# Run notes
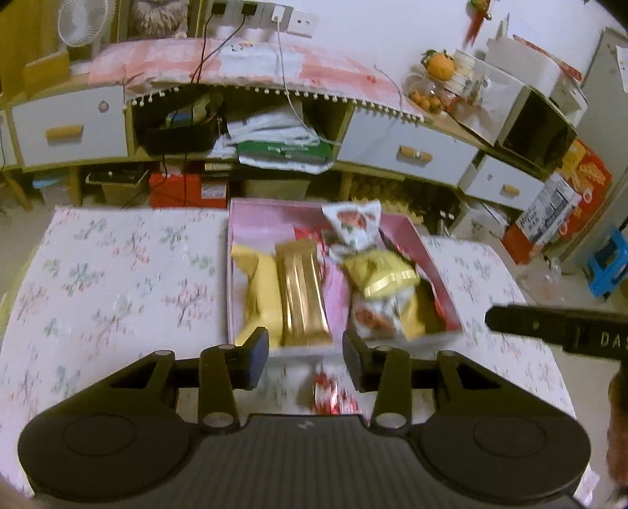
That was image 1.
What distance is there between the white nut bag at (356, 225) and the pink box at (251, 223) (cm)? It's about 13.1 cm.
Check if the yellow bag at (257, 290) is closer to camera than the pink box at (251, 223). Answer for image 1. Yes.
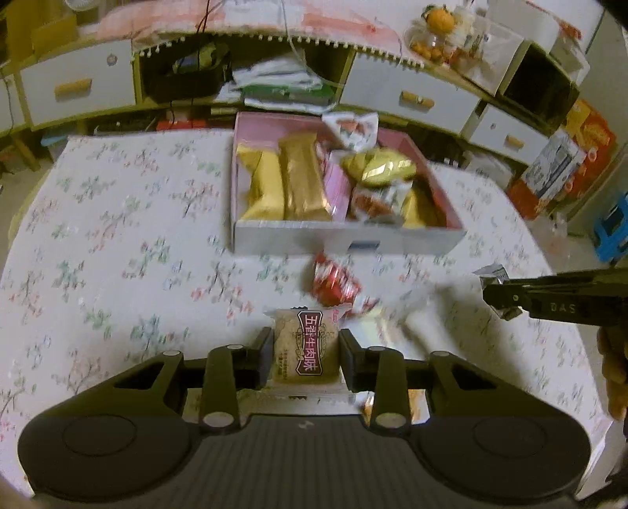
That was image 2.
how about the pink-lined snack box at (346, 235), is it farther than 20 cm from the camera Yes.
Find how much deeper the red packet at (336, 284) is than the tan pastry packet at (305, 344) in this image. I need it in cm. 9.9 cm farther.
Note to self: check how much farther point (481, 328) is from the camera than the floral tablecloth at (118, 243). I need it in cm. Close to 4.1 cm.
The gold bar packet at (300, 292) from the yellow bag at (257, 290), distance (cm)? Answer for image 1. I'd say 3.9 cm.
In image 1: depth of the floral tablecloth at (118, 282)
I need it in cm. I'd say 26.8 cm.
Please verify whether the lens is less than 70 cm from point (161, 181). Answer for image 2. Yes.
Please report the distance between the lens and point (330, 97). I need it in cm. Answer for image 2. I'd say 66.4 cm.
